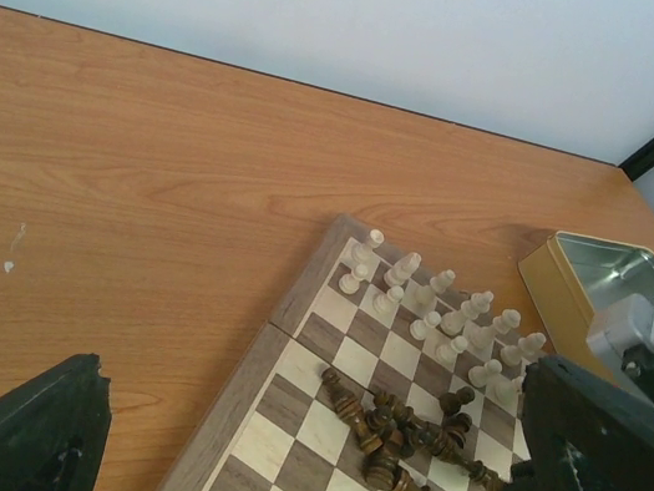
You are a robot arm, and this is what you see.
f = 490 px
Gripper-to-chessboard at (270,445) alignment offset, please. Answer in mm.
Left 27 millimetres and down 181 millimetres.
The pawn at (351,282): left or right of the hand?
Right.
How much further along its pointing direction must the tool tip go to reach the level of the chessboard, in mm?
135 millimetres.
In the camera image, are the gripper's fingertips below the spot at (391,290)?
Yes.
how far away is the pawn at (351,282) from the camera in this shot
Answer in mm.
389 millimetres.
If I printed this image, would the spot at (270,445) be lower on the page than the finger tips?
Yes.
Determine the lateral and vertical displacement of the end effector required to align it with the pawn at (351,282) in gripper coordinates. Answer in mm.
Right 29 millimetres and down 144 millimetres.
